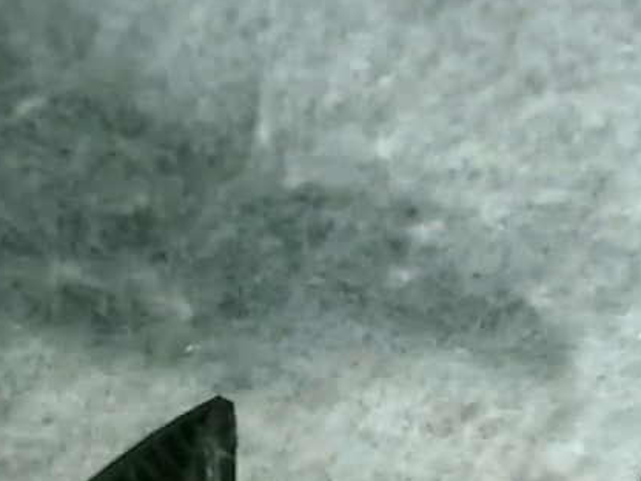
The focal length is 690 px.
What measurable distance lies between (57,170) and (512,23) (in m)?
0.083

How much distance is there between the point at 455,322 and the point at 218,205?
0.049 m

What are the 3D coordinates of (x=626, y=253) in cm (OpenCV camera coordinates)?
(5.6, 0.3, 12.9)

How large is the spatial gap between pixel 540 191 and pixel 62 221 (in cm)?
8.6

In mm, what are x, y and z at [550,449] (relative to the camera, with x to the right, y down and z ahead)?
(45, 40, 134)

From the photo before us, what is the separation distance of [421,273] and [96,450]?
71 millimetres

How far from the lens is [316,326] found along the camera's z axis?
0.420 feet

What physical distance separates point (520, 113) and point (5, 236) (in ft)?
0.309

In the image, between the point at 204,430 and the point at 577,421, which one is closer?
the point at 204,430

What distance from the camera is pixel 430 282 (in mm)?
128

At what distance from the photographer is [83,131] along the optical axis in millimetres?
122

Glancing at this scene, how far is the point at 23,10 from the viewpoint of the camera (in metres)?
0.119

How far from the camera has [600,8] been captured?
0.406 feet

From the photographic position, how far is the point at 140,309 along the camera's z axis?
0.416ft

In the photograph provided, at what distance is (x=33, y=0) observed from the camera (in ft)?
0.392

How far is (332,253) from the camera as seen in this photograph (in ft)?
0.415

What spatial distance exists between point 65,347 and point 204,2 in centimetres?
6.7

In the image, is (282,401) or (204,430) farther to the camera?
(282,401)

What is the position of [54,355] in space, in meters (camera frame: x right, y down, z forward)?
(-0.050, 0.022, 0.128)

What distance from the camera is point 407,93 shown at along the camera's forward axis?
4.88 inches
